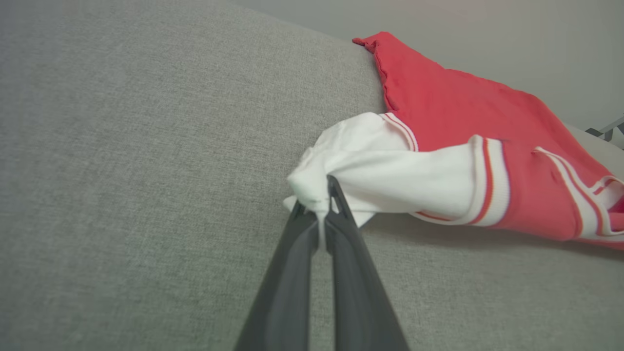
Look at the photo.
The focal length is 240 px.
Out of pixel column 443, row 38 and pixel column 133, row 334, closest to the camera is pixel column 133, row 334.
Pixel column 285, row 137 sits 6.5 in from the camera.
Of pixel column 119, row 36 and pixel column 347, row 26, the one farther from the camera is pixel column 347, row 26.
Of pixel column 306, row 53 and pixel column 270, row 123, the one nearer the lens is pixel column 270, row 123.
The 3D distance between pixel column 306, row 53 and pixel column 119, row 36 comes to 6.3 in.
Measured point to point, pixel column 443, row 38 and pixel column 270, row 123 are 20.0 in apart.
